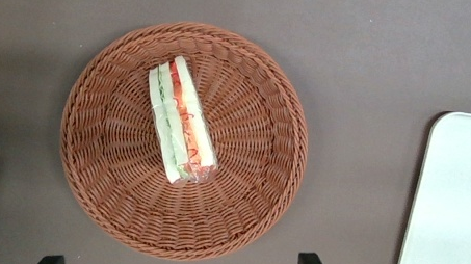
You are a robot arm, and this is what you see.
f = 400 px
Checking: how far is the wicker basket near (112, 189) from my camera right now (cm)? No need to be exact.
52 centimeters.
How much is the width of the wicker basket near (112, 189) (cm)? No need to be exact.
29 centimeters.
